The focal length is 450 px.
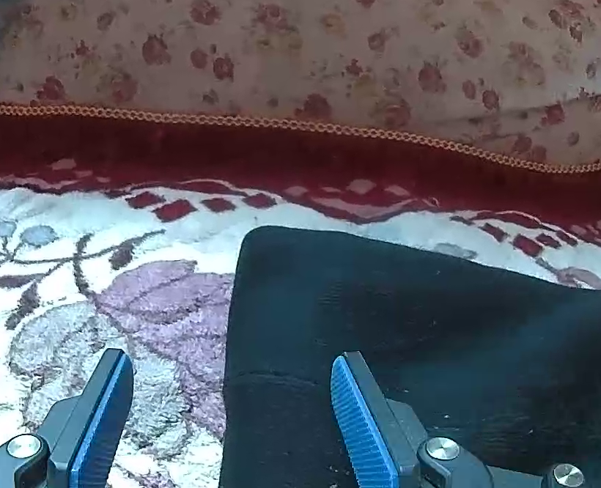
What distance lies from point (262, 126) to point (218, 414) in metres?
0.284

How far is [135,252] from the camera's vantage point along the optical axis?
27.1 cm

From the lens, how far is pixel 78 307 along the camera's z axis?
22.5cm

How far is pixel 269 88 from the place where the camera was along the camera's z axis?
399mm

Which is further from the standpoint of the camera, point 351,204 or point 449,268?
point 351,204

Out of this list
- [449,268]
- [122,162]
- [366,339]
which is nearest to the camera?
[366,339]

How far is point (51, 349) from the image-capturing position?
199mm

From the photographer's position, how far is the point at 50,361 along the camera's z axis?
193 mm

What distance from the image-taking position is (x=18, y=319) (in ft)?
0.696

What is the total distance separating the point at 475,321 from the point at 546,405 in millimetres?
45

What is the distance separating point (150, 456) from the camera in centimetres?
16.7

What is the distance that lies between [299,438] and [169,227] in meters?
0.209

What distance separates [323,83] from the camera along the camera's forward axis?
40.0 cm

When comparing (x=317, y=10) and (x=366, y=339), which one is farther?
(x=317, y=10)

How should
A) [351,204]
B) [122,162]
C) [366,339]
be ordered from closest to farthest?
[366,339]
[351,204]
[122,162]

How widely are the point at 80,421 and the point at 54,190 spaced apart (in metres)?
0.307

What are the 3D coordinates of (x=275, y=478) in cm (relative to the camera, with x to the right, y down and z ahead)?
(-0.5, 6.4, 11.3)

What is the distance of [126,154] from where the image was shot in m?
0.388

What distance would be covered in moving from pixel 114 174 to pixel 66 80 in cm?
12.0

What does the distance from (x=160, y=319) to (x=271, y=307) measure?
0.289ft

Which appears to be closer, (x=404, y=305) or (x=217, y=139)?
(x=404, y=305)

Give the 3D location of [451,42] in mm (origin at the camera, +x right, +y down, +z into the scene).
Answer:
(155, -196, 399)

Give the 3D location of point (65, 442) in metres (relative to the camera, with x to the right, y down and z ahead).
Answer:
(-0.044, 0.038, 0.071)
